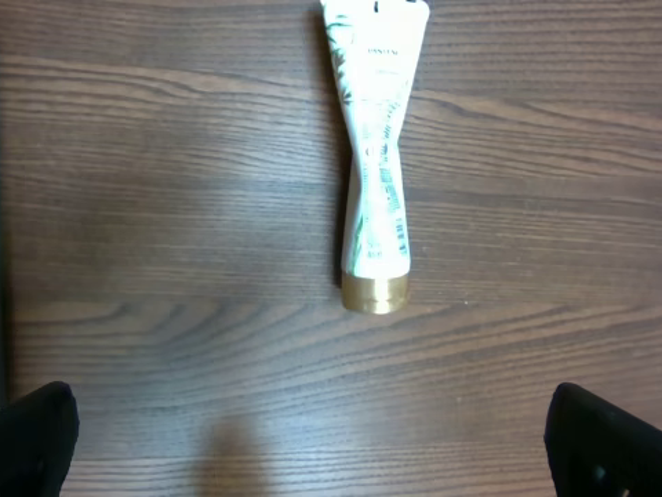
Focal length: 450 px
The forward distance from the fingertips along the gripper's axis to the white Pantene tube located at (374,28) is 245 mm.
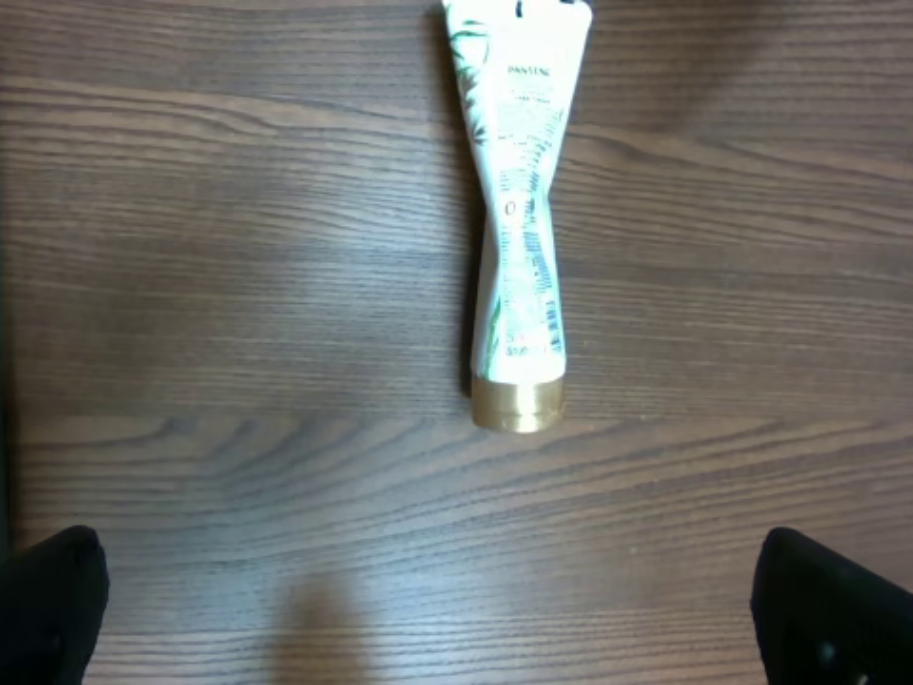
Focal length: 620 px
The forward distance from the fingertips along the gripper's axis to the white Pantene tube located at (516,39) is 245 mm.
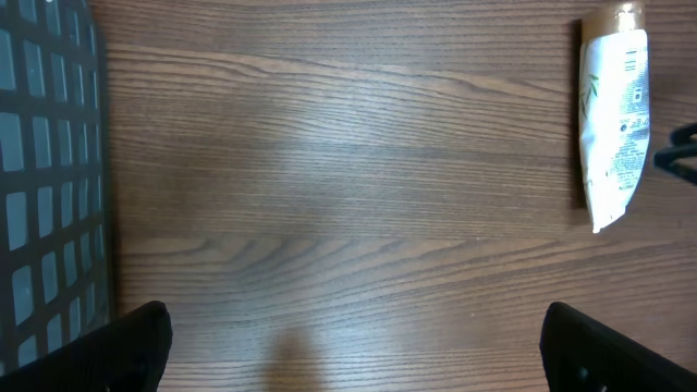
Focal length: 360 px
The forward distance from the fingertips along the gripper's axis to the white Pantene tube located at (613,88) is 267 mm.
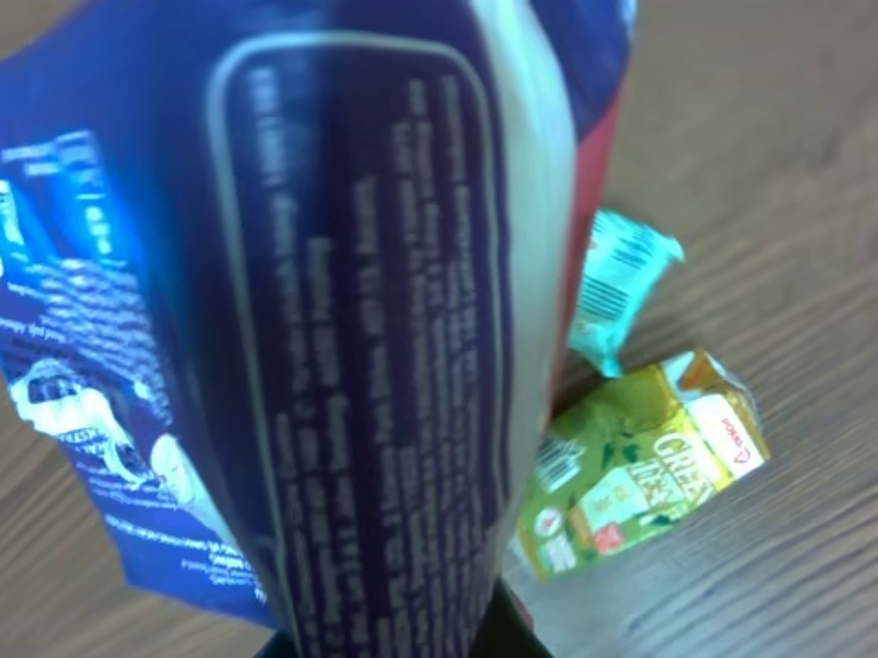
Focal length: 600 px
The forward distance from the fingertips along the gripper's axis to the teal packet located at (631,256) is 222 mm.
